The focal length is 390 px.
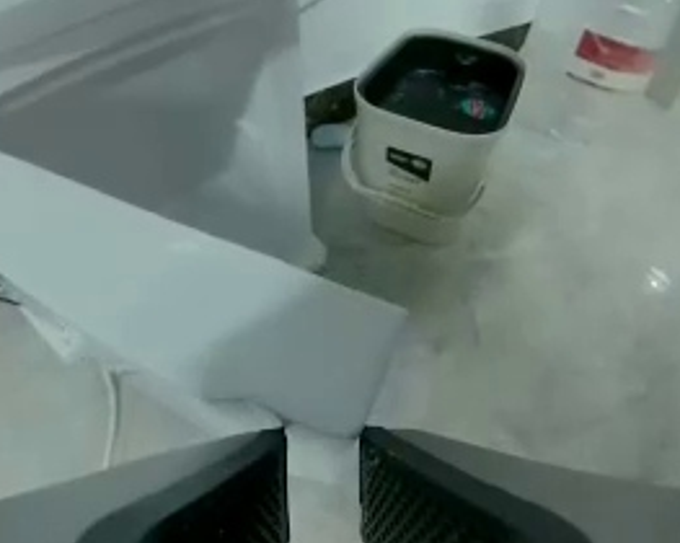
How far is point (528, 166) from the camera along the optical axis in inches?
27.79

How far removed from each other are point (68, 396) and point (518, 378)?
0.605 m

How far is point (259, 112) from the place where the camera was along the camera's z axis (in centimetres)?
36.7

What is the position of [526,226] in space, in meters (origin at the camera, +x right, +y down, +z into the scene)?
(0.319, -0.074, 0.630)

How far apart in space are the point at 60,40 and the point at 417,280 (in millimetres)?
512

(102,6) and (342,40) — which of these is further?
(342,40)

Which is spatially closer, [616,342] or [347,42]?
[616,342]

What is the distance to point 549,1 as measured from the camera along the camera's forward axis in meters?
0.591

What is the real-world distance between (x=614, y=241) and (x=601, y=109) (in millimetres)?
275

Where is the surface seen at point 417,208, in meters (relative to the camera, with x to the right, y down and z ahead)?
(0.107, -0.086, 0.524)

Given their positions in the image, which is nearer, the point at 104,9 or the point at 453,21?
the point at 104,9

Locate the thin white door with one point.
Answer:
[171, 283]

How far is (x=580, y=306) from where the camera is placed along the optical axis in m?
0.553

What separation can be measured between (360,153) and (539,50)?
0.482m

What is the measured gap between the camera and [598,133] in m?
0.716

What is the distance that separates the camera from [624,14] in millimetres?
493

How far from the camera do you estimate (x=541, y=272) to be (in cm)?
58.3

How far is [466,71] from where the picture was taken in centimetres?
57.1
